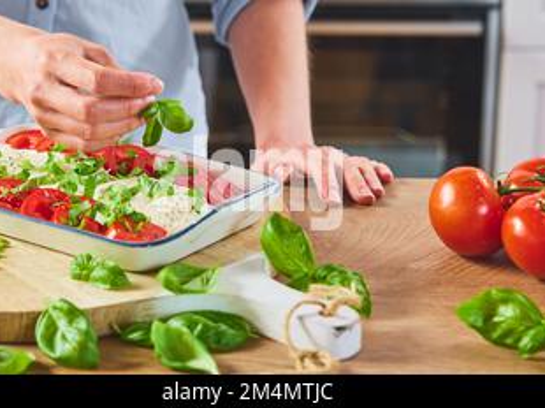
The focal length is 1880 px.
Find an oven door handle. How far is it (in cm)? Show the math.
Pixel: (373, 27)
Opposite edges: (190, 23), (482, 30)
Size in the image = sqrt((482 - 190)^2 + (30 - 23)^2) = 292 px
Real size ≈ 43.1 cm
Depth = focal length * real size / size in the image = 1880 * 43.1 / 292 = 277.5 cm
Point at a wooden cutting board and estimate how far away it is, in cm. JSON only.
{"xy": [50, 280], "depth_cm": 152.8}
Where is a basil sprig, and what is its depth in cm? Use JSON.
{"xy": [537, 329], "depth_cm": 142.0}
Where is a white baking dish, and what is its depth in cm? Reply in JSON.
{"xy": [97, 243], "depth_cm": 154.6}
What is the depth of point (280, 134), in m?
2.01
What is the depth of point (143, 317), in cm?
148.6
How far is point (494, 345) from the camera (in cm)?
143.8
